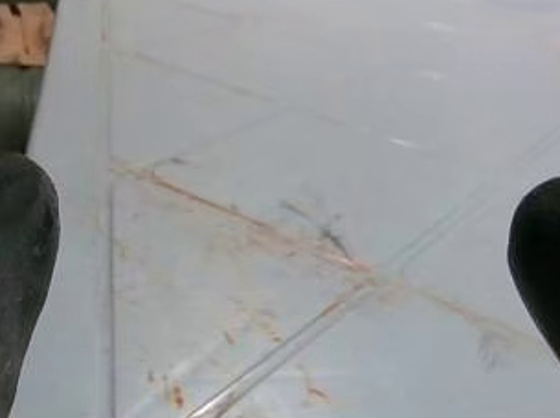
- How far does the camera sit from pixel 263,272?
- 26.8 cm
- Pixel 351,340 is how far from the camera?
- 24.5 cm
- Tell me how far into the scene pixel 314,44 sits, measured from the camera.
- 50.4 cm
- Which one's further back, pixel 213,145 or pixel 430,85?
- Pixel 430,85
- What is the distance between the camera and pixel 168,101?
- 38.6 cm
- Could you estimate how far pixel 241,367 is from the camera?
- 22.6 cm
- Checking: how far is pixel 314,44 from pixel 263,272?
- 27.3 cm
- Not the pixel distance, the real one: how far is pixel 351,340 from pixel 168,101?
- 19.0 cm
